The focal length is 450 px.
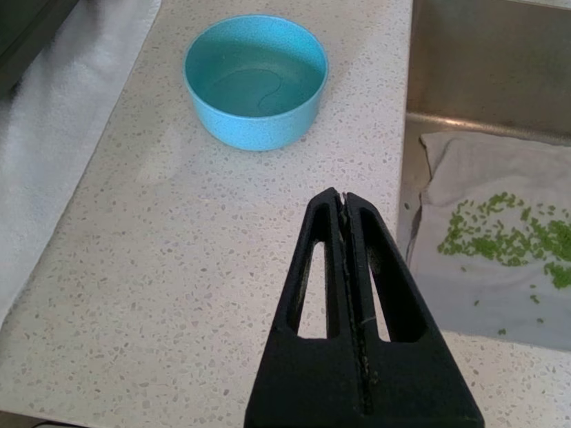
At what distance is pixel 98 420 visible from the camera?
0.28 metres

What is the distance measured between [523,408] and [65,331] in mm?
305

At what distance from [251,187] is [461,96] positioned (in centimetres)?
41.3

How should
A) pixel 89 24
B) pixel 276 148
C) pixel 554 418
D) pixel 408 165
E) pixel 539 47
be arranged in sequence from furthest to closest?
pixel 408 165 → pixel 539 47 → pixel 89 24 → pixel 276 148 → pixel 554 418

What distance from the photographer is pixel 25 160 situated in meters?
0.36

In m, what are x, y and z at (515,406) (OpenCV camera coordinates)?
(0.146, 0.122, 0.275)

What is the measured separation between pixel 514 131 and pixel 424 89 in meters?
0.15

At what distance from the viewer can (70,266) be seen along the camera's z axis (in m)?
0.33

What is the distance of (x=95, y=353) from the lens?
0.30 m

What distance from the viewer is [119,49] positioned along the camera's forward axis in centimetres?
42.4

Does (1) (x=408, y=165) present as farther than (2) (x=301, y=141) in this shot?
Yes

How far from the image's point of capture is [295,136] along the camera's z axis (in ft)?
1.19

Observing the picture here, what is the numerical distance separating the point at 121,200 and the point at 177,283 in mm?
84

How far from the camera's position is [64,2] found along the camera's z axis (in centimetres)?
36.9

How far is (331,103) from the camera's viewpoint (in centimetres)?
40.3

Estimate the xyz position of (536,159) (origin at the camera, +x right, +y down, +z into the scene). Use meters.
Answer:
(0.363, -0.079, 0.636)

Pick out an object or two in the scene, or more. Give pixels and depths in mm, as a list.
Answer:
- speckled beige counter [167,250]: 334 mm
- round light-blue bowl [255,79]: 400 mm

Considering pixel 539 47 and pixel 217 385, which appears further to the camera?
pixel 539 47
